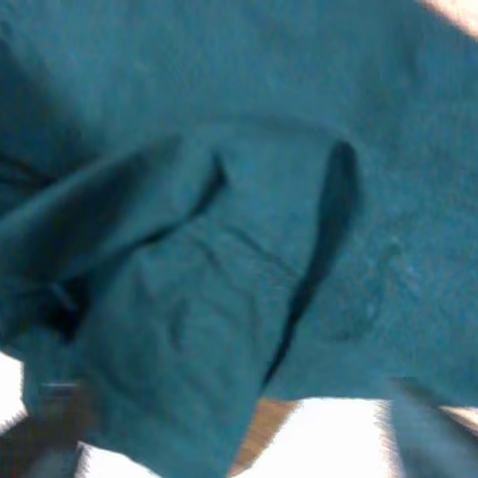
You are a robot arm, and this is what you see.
jaw tips to the fabric seen at column 234, row 201 forward along the tool axis (cm): 13
